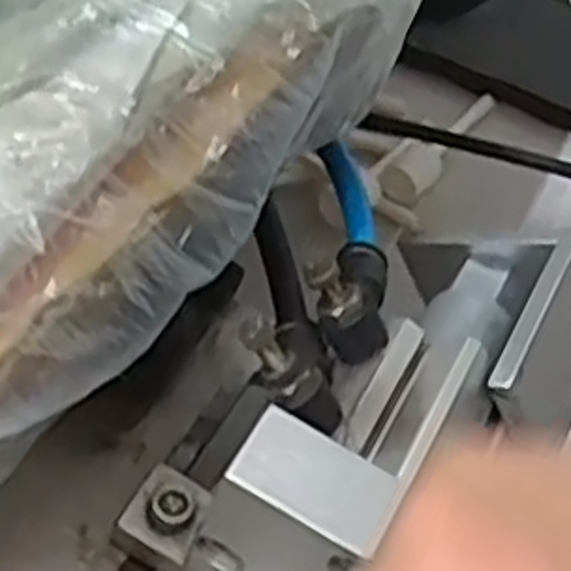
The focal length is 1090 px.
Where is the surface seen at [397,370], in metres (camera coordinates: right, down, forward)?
(0.027, 0.021, 0.266)

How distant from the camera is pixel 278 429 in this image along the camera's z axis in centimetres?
24.1

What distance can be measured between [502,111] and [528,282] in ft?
0.65

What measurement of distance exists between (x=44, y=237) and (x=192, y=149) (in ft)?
0.14

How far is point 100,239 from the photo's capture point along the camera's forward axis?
22.0 cm

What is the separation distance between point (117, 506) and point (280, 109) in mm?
116

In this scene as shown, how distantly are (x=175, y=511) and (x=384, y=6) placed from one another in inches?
5.40

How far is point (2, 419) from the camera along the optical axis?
202 mm

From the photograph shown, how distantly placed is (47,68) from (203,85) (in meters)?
0.03

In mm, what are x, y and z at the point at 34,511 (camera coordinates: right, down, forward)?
(-64, 58, 292)

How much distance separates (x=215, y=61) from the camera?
0.25 meters

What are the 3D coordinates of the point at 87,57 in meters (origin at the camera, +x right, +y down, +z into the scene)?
(-0.043, -0.050, 0.243)

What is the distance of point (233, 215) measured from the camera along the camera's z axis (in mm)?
244

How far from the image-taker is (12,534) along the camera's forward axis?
0.29 metres

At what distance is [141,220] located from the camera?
0.757ft

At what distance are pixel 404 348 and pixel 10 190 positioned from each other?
104mm

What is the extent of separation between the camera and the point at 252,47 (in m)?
0.25

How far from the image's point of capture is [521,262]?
1.016 feet
